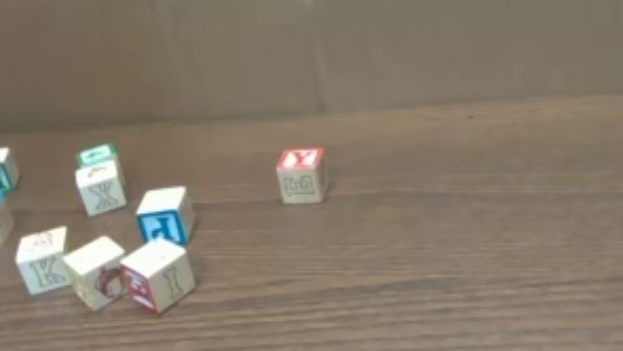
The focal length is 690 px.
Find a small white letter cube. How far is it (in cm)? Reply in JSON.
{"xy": [93, 263], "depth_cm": 42.5}
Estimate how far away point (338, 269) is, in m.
0.429
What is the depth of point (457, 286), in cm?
39.7
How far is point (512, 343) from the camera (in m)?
0.350
